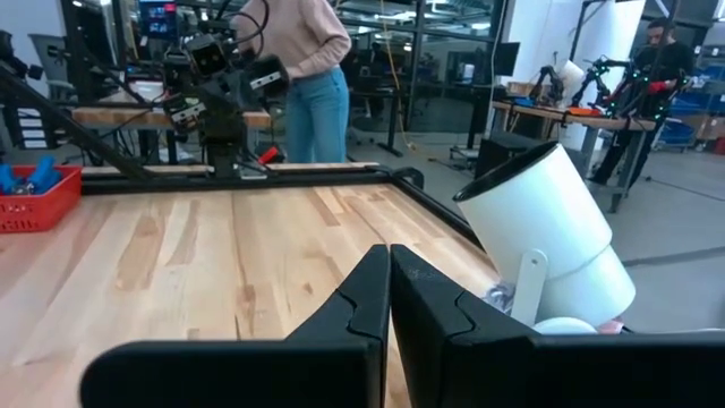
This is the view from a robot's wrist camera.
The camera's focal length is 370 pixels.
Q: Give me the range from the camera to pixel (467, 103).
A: 5.25 m
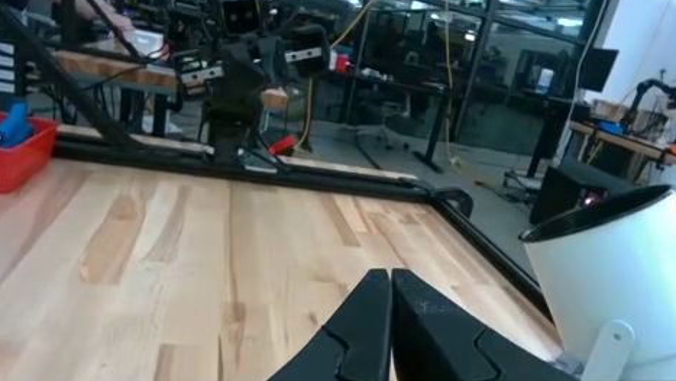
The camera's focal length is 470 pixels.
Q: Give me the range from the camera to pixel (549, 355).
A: 0.45 m
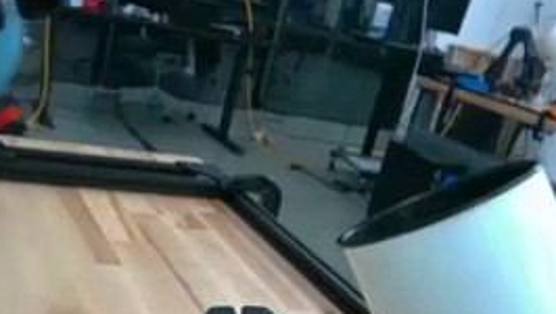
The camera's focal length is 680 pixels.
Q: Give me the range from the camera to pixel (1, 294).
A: 0.48 m
